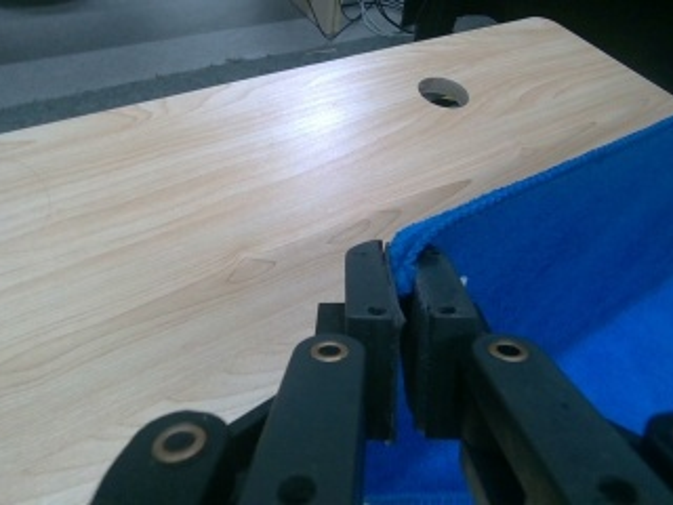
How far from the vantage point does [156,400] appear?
0.23 meters

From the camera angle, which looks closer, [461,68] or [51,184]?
[51,184]

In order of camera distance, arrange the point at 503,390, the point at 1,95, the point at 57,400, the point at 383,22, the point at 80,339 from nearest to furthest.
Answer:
the point at 503,390 < the point at 57,400 < the point at 80,339 < the point at 1,95 < the point at 383,22

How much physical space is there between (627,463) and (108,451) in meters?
0.22

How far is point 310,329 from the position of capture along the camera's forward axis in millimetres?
260

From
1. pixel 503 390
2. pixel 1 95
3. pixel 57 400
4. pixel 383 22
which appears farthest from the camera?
pixel 383 22

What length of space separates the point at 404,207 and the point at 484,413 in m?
0.27

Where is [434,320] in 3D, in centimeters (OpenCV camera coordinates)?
(1.6, 1.1, 7.6)

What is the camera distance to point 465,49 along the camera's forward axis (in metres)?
0.49

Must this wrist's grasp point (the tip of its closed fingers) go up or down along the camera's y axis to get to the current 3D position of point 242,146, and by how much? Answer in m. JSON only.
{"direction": "up", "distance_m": 0.088}

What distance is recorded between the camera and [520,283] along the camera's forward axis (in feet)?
0.60

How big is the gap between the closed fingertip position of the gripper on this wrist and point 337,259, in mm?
180

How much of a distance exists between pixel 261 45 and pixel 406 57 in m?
1.24

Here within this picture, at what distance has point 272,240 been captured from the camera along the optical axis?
29.6 cm

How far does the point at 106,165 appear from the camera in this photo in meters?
0.32

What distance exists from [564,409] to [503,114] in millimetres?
413

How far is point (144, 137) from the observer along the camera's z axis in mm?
340

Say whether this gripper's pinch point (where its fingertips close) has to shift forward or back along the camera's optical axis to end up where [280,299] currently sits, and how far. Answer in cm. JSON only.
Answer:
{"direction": "forward", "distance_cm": 15.7}

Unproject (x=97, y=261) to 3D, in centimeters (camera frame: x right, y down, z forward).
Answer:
(-14.0, 0.6, 27.0)

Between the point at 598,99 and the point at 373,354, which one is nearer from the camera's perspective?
the point at 373,354

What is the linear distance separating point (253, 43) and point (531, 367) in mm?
1677

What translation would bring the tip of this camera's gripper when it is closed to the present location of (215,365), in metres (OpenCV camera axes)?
(-0.075, 0.052, 0.128)

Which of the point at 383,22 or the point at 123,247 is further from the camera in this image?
the point at 383,22

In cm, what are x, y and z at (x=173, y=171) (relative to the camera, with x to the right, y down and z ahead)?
(-11.4, -5.7, 32.2)

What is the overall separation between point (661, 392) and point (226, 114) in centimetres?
35.5

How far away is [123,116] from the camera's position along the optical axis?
0.35m

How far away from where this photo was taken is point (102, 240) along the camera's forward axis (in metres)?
0.28
